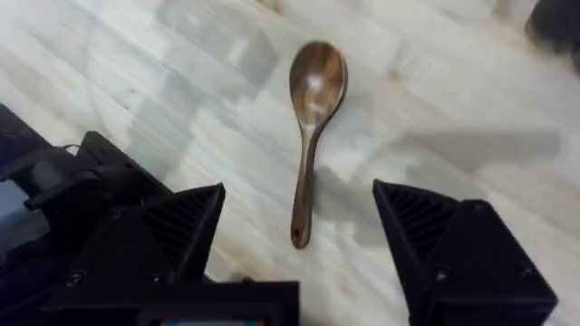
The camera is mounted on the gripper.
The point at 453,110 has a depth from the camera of 362 mm.
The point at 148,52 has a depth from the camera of 480 mm.
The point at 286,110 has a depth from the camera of 421 mm.
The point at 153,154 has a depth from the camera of 491 mm.
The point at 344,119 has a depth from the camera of 400 mm.
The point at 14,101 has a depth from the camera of 573 mm.
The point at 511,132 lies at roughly 347 mm from the camera.
